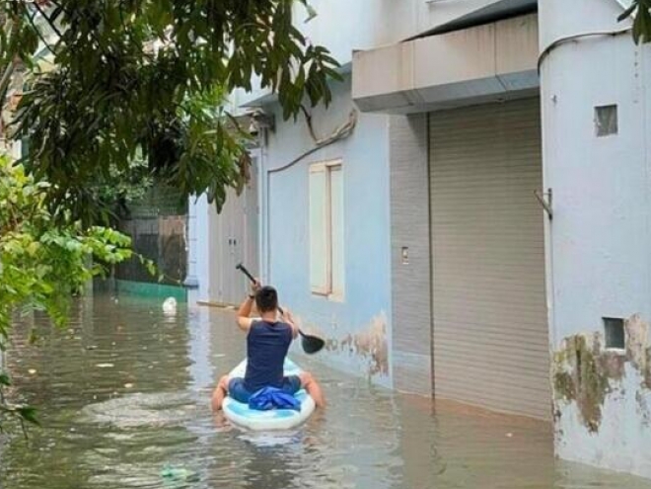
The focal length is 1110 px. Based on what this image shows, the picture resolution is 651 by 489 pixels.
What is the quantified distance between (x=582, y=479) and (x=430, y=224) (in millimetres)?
4336

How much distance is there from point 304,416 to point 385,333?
8.82 feet

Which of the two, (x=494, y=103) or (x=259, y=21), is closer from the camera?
(x=259, y=21)

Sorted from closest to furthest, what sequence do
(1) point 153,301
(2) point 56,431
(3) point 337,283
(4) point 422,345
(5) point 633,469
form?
1. (5) point 633,469
2. (2) point 56,431
3. (4) point 422,345
4. (3) point 337,283
5. (1) point 153,301

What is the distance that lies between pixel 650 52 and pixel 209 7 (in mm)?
4078

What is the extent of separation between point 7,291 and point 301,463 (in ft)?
8.33

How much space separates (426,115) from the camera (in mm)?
11447

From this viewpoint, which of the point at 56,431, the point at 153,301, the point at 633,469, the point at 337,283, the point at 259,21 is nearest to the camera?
the point at 259,21

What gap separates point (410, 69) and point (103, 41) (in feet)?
20.8

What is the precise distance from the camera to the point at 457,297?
11152 millimetres

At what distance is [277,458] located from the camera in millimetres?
8547

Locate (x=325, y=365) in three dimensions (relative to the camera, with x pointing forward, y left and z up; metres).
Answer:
(14.02, -0.01, -1.52)

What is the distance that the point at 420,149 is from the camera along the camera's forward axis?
1151cm

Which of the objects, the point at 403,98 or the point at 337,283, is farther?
the point at 337,283

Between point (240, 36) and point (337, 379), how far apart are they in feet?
30.0

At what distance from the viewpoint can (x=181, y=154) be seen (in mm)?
4862

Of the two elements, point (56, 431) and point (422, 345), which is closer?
point (56, 431)

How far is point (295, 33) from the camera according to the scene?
13.2 ft

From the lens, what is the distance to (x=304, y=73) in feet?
13.7

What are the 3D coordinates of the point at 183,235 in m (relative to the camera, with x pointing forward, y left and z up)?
(27.42, 3.52, 0.22)

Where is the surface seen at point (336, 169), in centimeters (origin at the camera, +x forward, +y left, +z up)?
(1380, -14, 93)

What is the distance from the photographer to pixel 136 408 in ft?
35.8

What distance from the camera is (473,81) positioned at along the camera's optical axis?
9.88m
